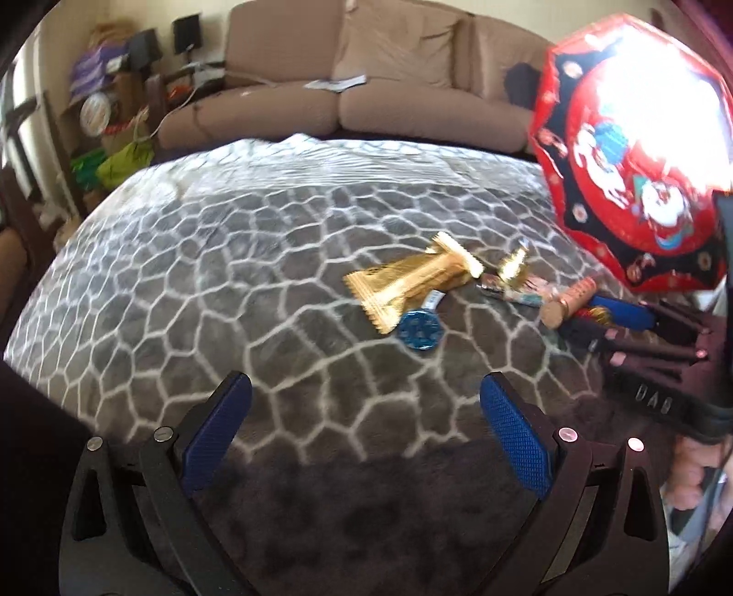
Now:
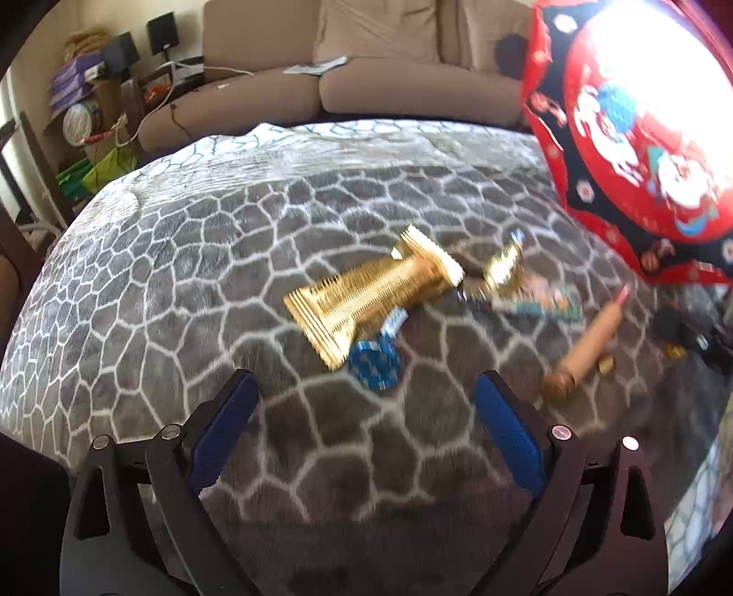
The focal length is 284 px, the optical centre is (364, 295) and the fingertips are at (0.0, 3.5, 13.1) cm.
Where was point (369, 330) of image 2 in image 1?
[413, 306]
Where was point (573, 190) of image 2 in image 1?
[569, 212]
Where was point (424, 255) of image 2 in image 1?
[453, 253]
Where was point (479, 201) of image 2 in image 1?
[491, 218]
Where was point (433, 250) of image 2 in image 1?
[458, 250]
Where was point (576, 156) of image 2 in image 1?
[573, 183]
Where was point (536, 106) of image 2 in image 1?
[542, 139]
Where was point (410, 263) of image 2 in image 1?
[443, 257]
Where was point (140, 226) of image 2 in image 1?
[183, 212]
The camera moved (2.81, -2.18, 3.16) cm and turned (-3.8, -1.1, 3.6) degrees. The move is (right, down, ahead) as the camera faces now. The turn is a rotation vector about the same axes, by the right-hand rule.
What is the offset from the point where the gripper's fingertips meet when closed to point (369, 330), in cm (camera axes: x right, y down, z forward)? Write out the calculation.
Same point in image 1: (413, 306)
Lens distortion: small
Without the rotation = (413, 306) rotated by (3.8, 1.1, -3.6) degrees = (419, 284)
Disparity in x = 419 - 369 = 50 px
Pixels from centre = 419 - 364 = 55 px
Depth = (focal length × move right - pixels from centre × move ahead) / disparity = (284 × 2.81 - 55 × 3.16) / 50 = (798.04 - 173.8) / 50 = 624.24 / 50 = 12.5 cm
Right of the camera = (x - centre x) × depth / focal length = (369 - 364) × 12.5 / 284 = 0.2 cm
Down from the camera = (y - centre y) × depth / focal length = (330 - 295) × 12.5 / 284 = 1.5 cm
From the fingertips = (right, down, depth) - fingertips = (0.2, 1.5, 12.5) - (0.0, 3.5, 13.1) = (0.2, -2.0, -0.6) cm
Would the fingertips close on that exact spot? no
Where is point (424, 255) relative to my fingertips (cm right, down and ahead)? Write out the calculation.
Same point in image 1: (453, 253)
Lens distortion: small
Without the rotation = (453, 253) rotated by (3.8, 1.1, -3.6) degrees = (457, 227)
Disparity in x = 457 - 424 = 33 px
Pixels from centre = 457 - 364 = 93 px
Depth = (focal length × move right - pixels from centre × move ahead) / disparity = (284 × 2.81 - 93 × 3.16) / 33 = (798.04 - 293.88) / 33 = 504.16 / 33 = 15.3 cm
Right of the camera = (x - centre x) × depth / focal length = (424 - 364) × 15.3 / 284 = 3.2 cm
Down from the camera = (y - centre y) × depth / focal length = (255 - 295) × 15.3 / 284 = -2.2 cm
From the fingertips = (right, down, depth) - fingertips = (3.2, -2.2, 15.3) - (0.0, 3.5, 13.1) = (3.2, -5.7, 2.2) cm
Would the fingertips close on that exact spot? no
